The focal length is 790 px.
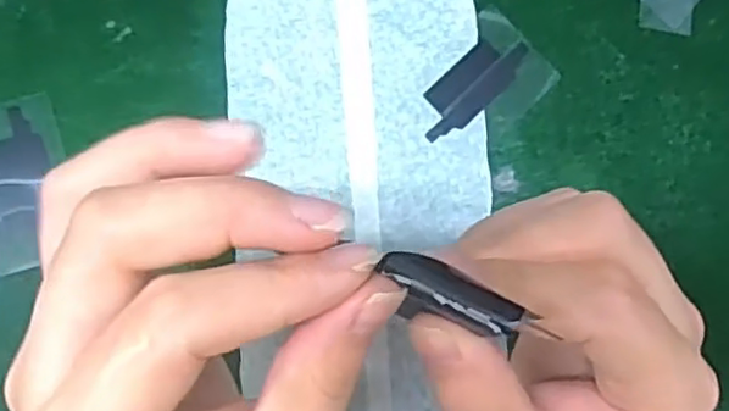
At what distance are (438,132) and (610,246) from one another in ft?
0.384

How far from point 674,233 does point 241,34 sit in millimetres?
174

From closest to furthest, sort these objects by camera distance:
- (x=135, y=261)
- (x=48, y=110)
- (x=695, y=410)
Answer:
1. (x=135, y=261)
2. (x=695, y=410)
3. (x=48, y=110)

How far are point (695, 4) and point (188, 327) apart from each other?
0.813ft

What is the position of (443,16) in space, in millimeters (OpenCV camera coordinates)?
(29, -69, 293)

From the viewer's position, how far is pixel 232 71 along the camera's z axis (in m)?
0.281

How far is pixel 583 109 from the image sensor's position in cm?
29.3

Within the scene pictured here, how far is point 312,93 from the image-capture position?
0.930 ft

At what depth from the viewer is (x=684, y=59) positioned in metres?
0.301

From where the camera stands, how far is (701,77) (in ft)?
0.984

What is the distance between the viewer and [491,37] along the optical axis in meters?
0.294

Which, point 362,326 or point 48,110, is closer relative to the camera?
point 362,326

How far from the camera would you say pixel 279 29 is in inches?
11.25

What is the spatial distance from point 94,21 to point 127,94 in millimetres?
28

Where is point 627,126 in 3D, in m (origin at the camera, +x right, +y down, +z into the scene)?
(0.099, -0.030, 0.294)

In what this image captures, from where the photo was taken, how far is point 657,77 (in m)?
0.298

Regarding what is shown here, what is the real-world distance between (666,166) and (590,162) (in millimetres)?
30

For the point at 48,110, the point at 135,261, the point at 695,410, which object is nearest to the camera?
the point at 135,261

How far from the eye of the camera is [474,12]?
293mm

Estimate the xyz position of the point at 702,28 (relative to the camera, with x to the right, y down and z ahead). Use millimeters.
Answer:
(131, -68, 303)

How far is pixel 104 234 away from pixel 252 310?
0.100 feet

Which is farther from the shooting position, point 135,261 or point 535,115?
point 535,115

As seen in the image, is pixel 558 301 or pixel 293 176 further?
pixel 293 176
